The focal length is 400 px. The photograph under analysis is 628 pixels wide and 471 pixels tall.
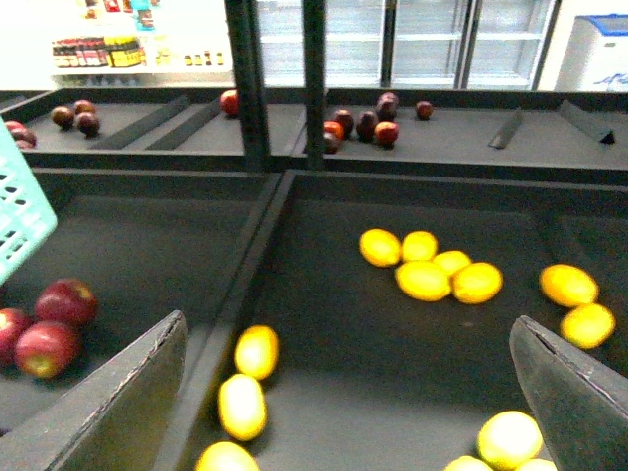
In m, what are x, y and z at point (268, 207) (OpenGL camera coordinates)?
(-0.093, 0.057, -0.814)

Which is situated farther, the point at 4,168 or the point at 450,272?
the point at 450,272

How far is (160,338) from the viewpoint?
0.278 ft

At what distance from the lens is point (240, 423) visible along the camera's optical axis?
0.46 m

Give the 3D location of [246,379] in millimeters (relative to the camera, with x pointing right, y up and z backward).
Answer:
(-86, -184, -502)

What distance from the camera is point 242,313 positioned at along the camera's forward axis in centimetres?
58.6

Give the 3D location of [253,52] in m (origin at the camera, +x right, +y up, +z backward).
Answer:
(-0.122, 0.371, -0.799)

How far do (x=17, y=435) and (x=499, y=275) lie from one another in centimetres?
71.1

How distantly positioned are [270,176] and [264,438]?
22.94 inches

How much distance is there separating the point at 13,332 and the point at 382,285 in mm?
581

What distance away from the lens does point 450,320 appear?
64.7 cm

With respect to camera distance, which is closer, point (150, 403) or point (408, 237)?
point (150, 403)

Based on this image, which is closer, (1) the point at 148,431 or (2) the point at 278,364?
(1) the point at 148,431

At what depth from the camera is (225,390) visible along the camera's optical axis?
1.596ft

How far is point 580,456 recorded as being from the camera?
77 mm

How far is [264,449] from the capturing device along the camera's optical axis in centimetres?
47.9

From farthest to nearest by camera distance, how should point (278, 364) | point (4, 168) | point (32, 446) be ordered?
point (278, 364) > point (4, 168) > point (32, 446)

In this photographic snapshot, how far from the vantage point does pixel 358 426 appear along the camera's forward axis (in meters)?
0.50

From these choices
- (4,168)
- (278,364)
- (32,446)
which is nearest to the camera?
(32,446)

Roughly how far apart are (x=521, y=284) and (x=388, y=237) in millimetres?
256

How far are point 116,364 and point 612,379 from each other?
96 mm

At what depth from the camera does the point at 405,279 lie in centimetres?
68.3

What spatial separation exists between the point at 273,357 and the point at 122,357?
497 mm
